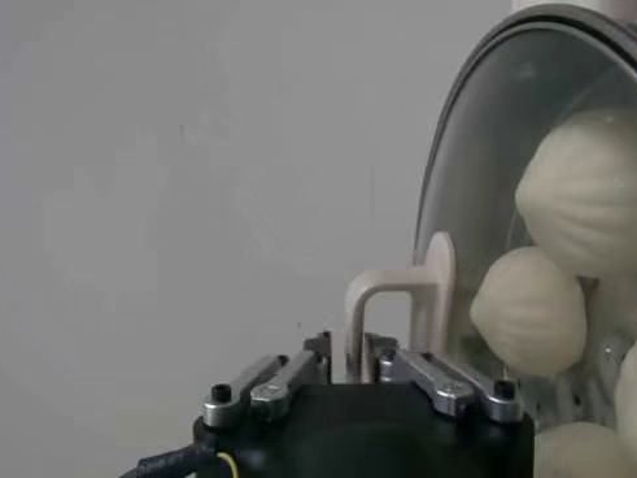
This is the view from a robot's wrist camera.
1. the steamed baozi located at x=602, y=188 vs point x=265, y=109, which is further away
point x=265, y=109
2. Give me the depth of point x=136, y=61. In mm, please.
around 477 millimetres
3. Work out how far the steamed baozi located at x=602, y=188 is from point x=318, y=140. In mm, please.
around 332 millimetres
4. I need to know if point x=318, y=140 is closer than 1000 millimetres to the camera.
yep
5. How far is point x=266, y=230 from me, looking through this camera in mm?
around 491 millimetres
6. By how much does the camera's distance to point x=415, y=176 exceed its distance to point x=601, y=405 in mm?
around 260 millimetres
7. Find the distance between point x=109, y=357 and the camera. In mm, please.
around 517 millimetres
